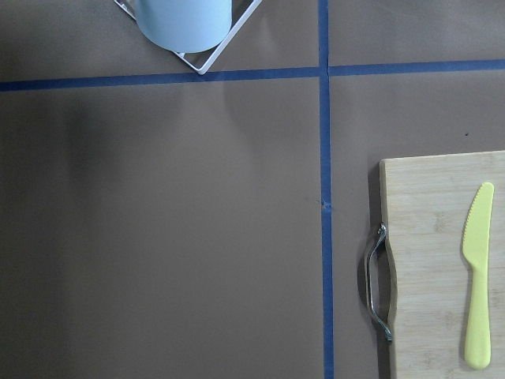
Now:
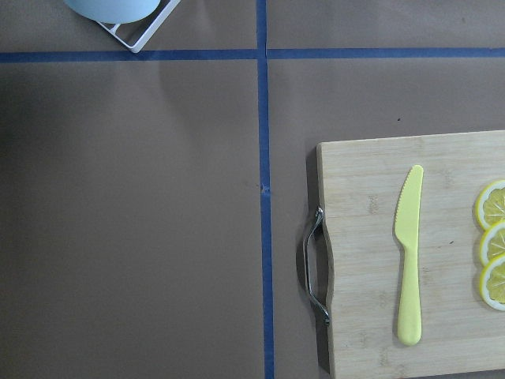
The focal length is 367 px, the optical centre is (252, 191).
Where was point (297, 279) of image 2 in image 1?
[359, 295]
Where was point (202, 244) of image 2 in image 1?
[263, 258]
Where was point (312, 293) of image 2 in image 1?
[374, 310]
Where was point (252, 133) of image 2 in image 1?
[313, 150]
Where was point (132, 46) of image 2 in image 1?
[199, 69]
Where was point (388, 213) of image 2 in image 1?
[455, 232]
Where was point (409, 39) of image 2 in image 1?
[479, 51]
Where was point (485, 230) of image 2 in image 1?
out of view
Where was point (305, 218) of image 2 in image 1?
[367, 234]
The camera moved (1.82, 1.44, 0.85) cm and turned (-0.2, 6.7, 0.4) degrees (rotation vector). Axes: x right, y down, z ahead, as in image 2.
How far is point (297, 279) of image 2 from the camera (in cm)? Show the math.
In image 1: (359, 295)
Lens distortion: small
With the camera's turn undone = (359, 295) rotated by (0.2, -6.7, -0.4) degrees = (314, 290)
Parallax in x = 314 - 297 = 17 px
Pixels from centre = 314 - 252 = 62 px
Depth = (focal length * move right - pixels from centre * move ahead) / parallax = (367 * 1.82 - 62 * 0.85) / 17 = (667.94 - 52.7) / 17 = 615.24 / 17 = 36.2 cm
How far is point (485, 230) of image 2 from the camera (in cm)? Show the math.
In image 1: out of view, so can't triangulate
Estimated depth ≈ 36.1 cm
